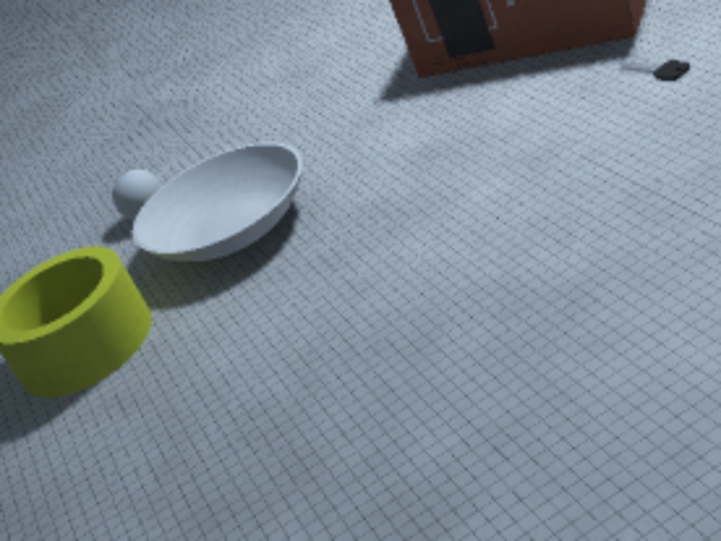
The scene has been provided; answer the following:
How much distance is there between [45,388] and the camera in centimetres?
73.4

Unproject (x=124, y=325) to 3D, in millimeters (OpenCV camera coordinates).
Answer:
(-153, 36, 737)

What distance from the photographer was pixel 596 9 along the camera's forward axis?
2.738ft

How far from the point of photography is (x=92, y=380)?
73.1 centimetres

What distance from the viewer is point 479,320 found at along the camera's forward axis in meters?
0.643

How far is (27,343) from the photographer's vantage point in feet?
2.335

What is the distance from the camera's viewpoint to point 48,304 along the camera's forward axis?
2.596ft

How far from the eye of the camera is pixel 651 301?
60.5 centimetres

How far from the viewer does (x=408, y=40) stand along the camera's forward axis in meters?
0.898

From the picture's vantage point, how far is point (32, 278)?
2.557ft

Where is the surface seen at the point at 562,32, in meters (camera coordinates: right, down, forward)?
(0.147, -0.174, 0.854)
